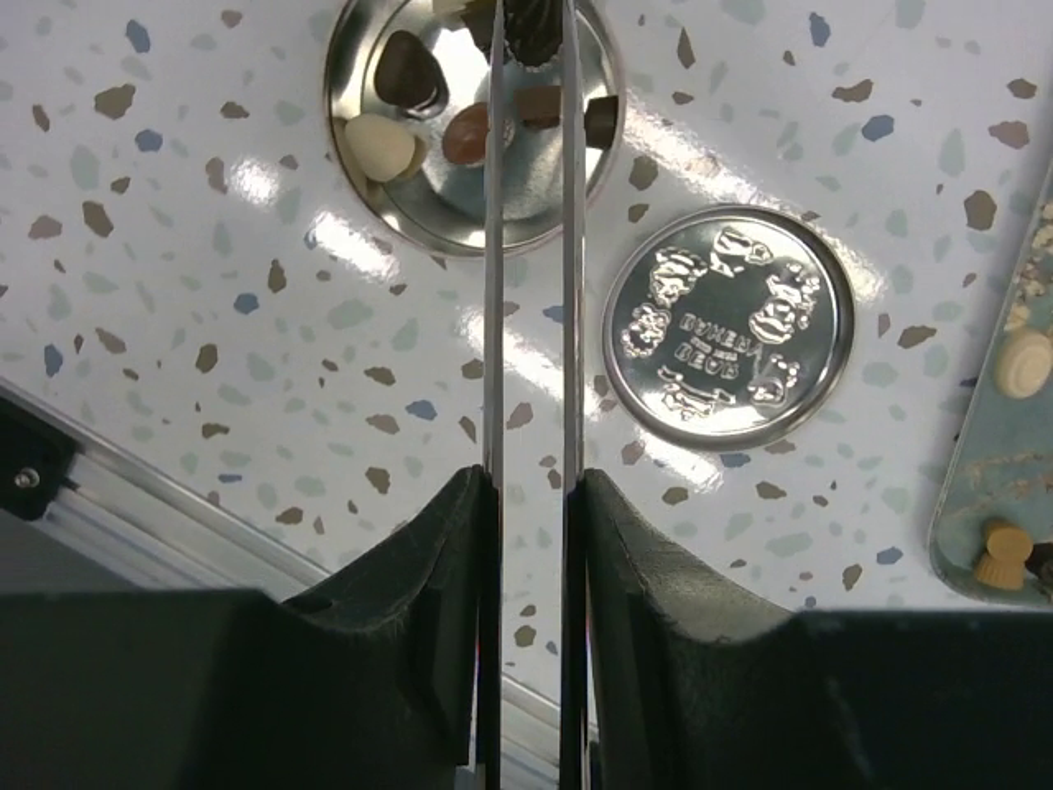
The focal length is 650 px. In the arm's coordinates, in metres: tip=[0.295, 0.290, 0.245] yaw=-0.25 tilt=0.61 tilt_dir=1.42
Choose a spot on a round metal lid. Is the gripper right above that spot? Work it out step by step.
Round metal lid: at (729, 316)
Going straight down, the gripper lands at: (566, 329)
Gap right in the picture ≈ 0.092 m
Gap up in the picture ≈ 0.009 m
Picture right, in the arm's axes = (cos(yaw), sin(yaw)) = (cos(-0.25), sin(-0.25)) = (0.969, -0.247)
Picture up, in the arm's axes = (-sin(yaw), cos(yaw)) = (0.247, 0.969)
Move = gap right × picture right + gap up × picture up = 0.092 × (0.969, -0.247) + 0.009 × (0.247, 0.969) = (0.091, -0.014) m
New position = tip + move = (0.295, 0.290) + (0.091, -0.014) = (0.386, 0.276) m
Length of the move = √(0.091² + (-0.014)²) = 0.092 m
Lined up (within 0.02 m)? 0.092 ≥ 0.02, so no
